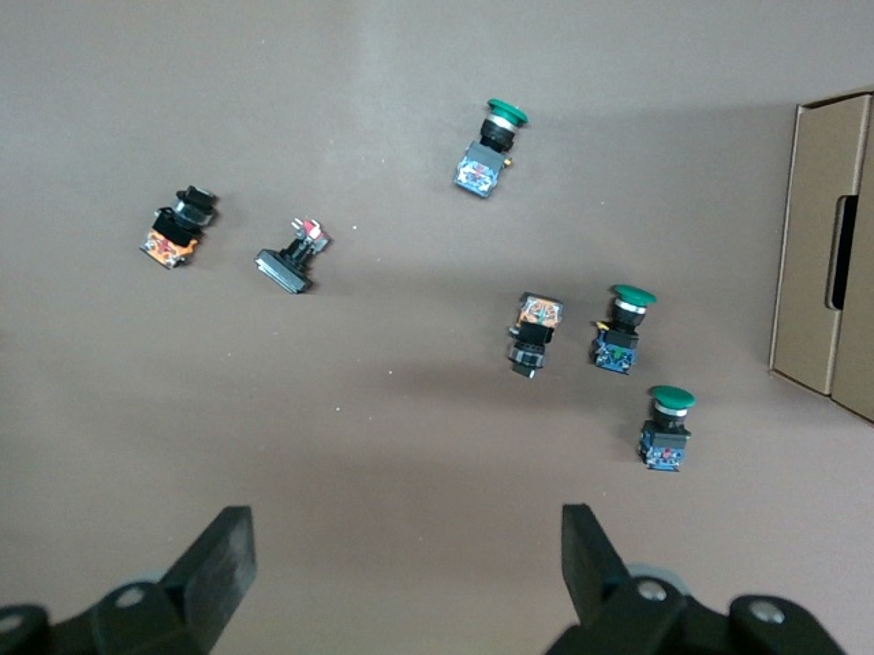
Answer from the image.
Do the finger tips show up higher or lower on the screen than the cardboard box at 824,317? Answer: lower
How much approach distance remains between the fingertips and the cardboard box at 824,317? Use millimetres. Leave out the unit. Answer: 271
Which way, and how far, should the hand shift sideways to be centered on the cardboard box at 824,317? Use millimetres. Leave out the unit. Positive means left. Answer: -329
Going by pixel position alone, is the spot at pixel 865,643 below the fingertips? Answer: yes
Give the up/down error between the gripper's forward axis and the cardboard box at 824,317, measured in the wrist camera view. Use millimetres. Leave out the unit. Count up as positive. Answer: 39
